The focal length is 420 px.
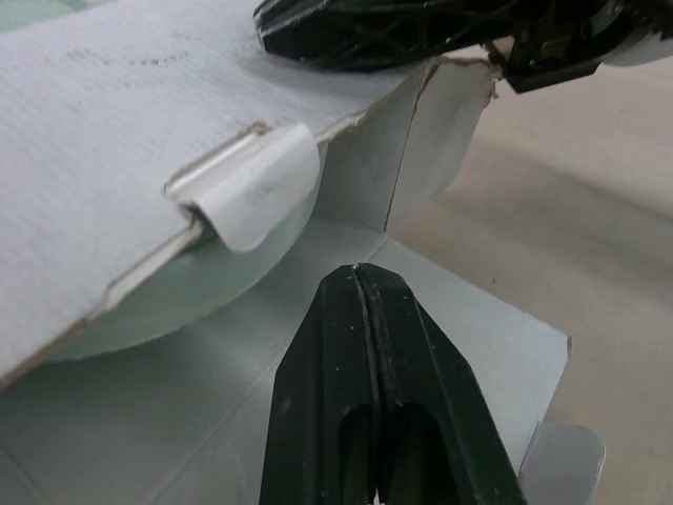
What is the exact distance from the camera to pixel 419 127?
142 mm

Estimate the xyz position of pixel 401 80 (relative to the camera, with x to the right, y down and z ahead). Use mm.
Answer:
(17, -45, 110)

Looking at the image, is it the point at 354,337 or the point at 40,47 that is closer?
the point at 354,337

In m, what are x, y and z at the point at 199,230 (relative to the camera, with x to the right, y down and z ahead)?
(-0.024, -0.004, 0.071)

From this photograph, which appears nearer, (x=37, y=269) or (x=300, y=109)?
(x=37, y=269)

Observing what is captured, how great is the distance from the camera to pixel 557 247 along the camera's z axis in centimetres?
18.7

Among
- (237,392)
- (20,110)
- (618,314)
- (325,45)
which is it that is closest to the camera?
(20,110)

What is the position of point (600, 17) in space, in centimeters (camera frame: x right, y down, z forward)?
(6.9, -6.1, 10.8)

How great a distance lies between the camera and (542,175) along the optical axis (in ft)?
0.72

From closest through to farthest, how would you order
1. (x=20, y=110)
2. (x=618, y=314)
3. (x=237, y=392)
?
(x=20, y=110) < (x=237, y=392) < (x=618, y=314)

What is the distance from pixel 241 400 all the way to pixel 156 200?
3.28 inches

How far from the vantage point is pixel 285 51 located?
0.343 ft

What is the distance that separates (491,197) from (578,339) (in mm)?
79

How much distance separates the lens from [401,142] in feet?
0.47

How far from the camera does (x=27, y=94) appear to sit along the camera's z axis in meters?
0.09

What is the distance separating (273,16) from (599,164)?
20.4 centimetres

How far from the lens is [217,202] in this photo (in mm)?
70

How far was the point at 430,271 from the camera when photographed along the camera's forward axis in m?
0.17

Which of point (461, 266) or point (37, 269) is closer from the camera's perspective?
point (37, 269)

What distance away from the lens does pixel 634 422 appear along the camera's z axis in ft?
0.45

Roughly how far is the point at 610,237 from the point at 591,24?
11.6 cm

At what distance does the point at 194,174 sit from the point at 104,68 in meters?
0.04
